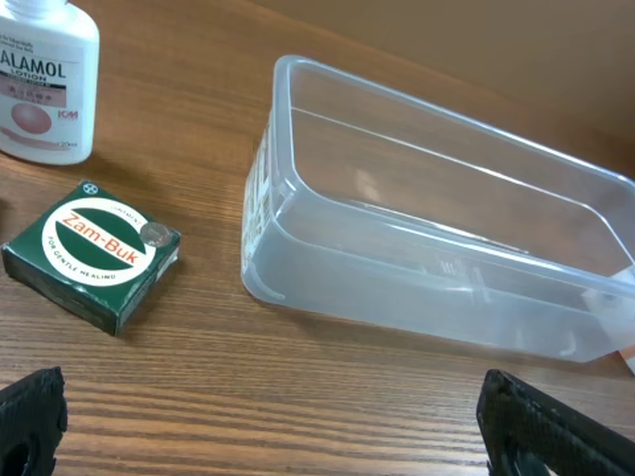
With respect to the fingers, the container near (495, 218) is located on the right.
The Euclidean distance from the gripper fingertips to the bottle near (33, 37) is twenty-one centimetres.
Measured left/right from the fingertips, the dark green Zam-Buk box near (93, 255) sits nine centimetres left.
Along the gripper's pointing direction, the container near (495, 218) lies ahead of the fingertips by twenty-eight centimetres.
